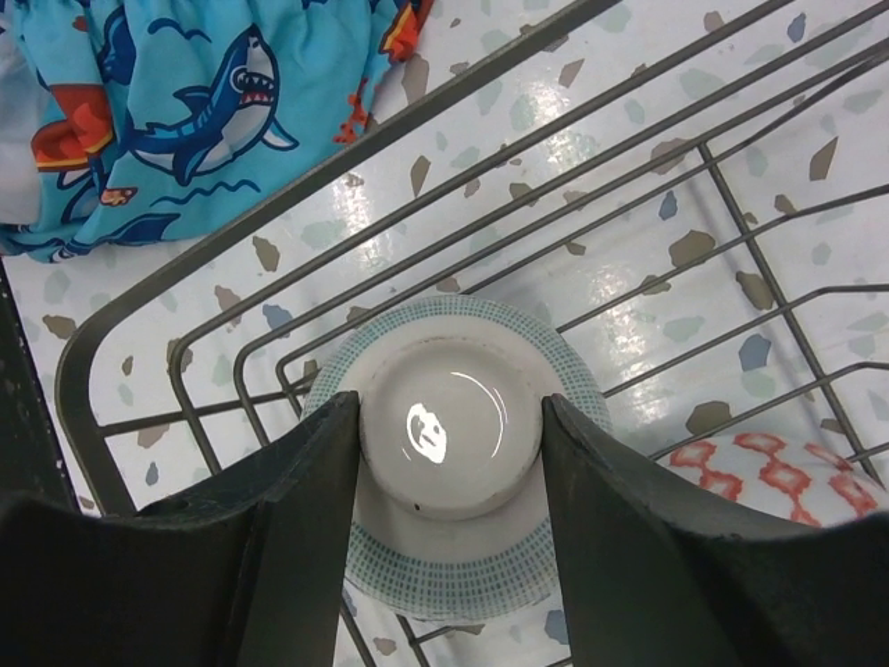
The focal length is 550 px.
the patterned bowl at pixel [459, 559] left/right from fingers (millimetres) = 2 to the right
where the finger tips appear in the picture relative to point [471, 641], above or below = above
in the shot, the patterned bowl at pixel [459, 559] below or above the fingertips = below
